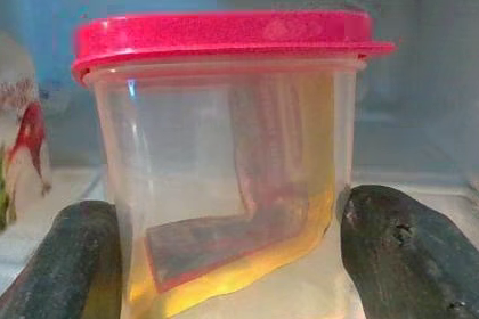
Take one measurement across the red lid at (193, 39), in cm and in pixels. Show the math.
Physical size ≈ 5.8 cm
Opposite edges: (75, 50), (370, 25)
Size in the image = √((370 − 75)² + (50 − 25)²) = 296 px
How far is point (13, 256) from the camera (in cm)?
18.8
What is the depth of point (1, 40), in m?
0.22
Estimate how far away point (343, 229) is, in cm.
10.1
